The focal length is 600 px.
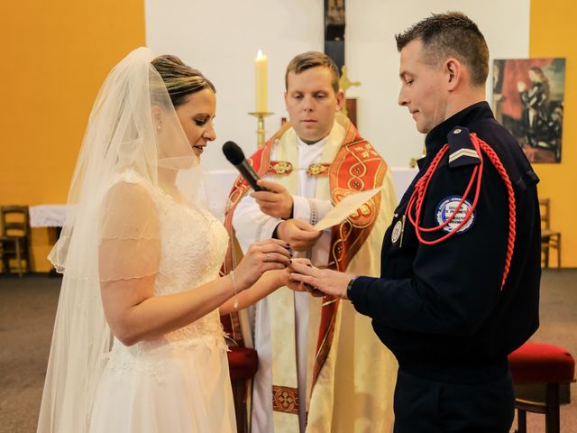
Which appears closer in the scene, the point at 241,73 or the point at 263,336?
the point at 263,336

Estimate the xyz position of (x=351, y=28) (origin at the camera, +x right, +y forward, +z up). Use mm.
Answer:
(760, 7305, 2280)

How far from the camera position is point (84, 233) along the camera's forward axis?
1670mm

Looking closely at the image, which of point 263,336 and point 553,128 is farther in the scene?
point 553,128

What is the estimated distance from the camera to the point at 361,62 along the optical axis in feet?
24.1

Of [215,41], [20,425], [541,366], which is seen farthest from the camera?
[215,41]

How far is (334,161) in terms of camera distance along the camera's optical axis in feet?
8.92

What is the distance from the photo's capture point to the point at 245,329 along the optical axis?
2.73 meters

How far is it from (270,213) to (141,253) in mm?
814

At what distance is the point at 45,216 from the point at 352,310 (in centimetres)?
605

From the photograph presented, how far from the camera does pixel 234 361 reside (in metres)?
2.54

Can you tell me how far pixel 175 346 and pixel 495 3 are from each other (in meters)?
6.92

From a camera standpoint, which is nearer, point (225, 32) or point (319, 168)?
point (319, 168)

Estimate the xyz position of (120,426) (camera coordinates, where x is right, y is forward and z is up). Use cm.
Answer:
(-44, 158, -55)

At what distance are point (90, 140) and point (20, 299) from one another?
5667 mm

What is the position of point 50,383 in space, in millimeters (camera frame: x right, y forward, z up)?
(-730, 1844, -512)

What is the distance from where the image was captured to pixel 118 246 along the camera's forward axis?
151 cm

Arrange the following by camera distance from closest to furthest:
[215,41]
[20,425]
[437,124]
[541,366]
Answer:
[437,124] → [541,366] → [20,425] → [215,41]

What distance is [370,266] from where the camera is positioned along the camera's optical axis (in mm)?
2633

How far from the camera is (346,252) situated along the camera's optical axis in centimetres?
255

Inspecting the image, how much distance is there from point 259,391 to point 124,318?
133 cm

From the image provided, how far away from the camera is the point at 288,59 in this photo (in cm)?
728

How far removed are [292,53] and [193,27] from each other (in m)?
1.25
